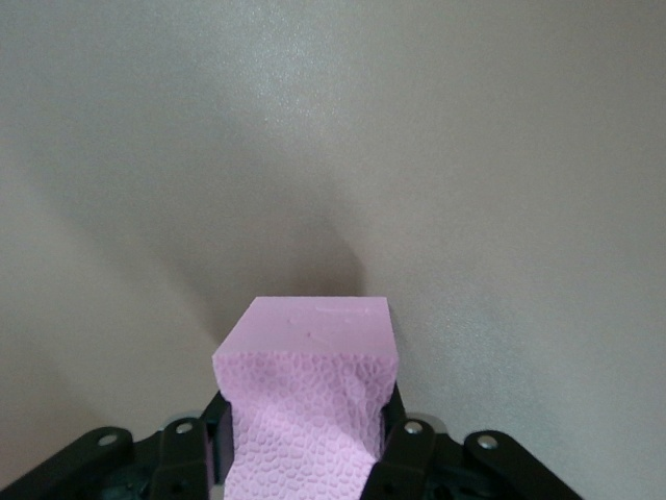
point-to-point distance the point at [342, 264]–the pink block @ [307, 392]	0.087 metres
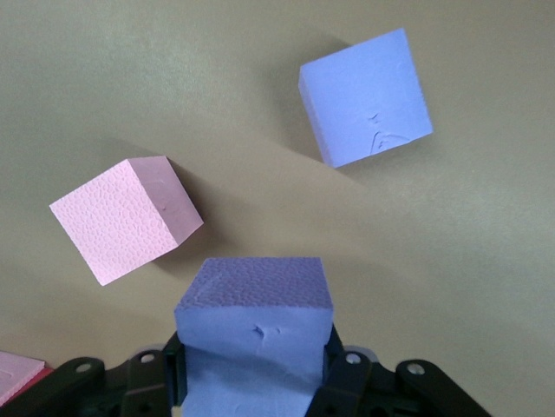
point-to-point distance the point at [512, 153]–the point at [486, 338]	0.151 metres
